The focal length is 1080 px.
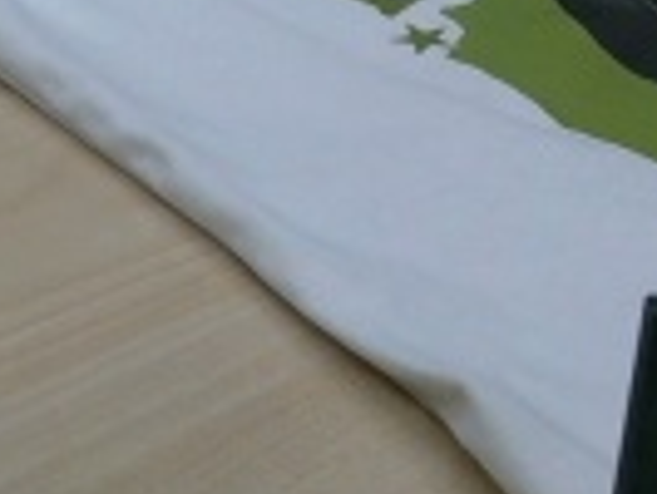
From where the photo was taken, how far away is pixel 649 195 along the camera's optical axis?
21.2cm

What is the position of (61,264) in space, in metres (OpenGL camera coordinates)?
(-0.048, -0.003, -0.187)

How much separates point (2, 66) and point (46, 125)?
2.3 centimetres

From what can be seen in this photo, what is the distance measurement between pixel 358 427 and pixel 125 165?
0.076m

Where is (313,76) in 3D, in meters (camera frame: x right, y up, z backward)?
(-0.004, 0.037, -0.237)

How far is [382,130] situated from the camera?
221mm

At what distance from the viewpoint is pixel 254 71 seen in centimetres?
23.6

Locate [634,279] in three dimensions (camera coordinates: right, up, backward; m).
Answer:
(0.050, -0.006, -0.193)

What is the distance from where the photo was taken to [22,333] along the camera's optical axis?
0.566ft

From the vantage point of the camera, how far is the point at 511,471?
0.515ft

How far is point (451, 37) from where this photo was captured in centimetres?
25.4

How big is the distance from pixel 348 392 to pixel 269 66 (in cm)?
9.4

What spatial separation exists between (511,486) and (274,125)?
0.309ft

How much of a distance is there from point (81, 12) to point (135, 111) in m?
0.047

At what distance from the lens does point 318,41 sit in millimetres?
248

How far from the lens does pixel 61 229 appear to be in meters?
0.194

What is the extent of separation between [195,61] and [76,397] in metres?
0.100

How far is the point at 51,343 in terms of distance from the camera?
0.562ft
